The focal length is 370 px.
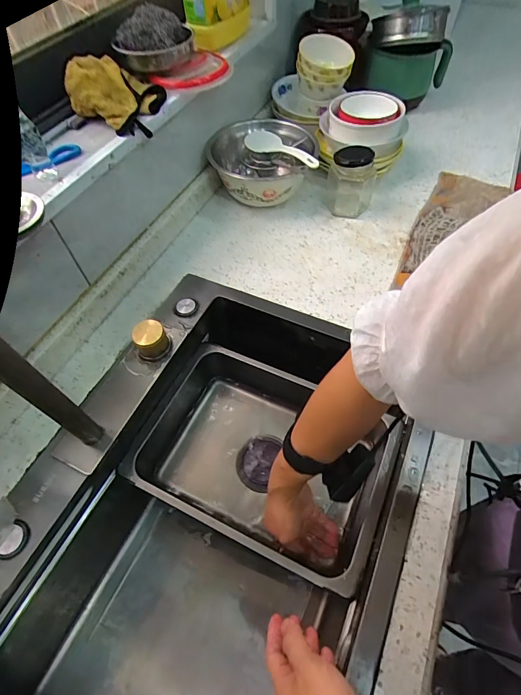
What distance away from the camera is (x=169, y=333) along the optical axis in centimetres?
57.8

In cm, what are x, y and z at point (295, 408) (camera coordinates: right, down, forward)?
(6.0, 10.4, 63.3)

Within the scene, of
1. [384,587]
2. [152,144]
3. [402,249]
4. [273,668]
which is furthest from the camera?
[402,249]

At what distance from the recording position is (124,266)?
1.992 ft

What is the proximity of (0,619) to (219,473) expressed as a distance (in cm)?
30.8

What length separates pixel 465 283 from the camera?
223 millimetres

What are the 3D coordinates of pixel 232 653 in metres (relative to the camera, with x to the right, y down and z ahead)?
(-0.041, 0.445, 0.542)

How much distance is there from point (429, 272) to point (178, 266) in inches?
19.46

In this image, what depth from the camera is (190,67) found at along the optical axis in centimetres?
61.6

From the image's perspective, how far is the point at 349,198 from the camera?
0.766 metres

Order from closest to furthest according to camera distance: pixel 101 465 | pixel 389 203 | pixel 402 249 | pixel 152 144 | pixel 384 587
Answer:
pixel 384 587 → pixel 101 465 → pixel 152 144 → pixel 402 249 → pixel 389 203

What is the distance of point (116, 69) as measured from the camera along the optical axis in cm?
55.9

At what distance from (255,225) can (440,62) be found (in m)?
0.681

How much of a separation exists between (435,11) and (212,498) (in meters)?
1.064

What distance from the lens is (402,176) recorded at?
80.5 cm

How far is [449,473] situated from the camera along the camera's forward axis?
18.11 inches

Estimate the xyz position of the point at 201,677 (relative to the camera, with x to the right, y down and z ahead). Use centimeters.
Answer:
(-8.3, 46.8, 52.9)

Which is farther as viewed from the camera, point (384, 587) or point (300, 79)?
point (300, 79)

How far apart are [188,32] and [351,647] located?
0.878 meters

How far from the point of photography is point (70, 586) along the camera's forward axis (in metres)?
0.546

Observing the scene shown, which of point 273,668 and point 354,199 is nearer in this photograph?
point 273,668

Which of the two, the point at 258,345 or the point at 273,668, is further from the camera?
the point at 258,345

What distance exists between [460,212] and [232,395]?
1.814 feet
